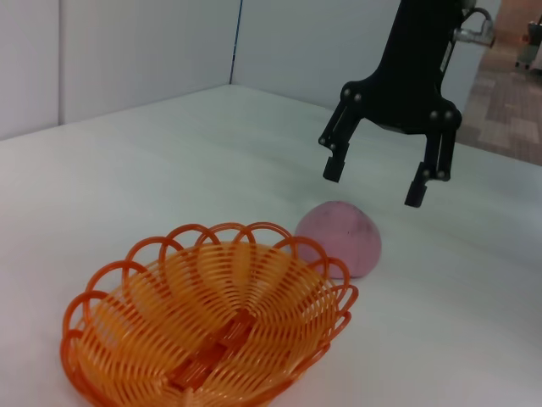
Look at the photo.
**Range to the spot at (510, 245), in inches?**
Looks like 18.3 in.

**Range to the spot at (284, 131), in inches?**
Looks like 26.3 in.

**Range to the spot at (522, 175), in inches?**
Looks like 26.0 in.

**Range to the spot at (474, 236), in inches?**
Looks like 18.5 in.

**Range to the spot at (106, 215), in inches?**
Looks like 15.6 in.

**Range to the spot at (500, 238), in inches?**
Looks like 18.7 in.

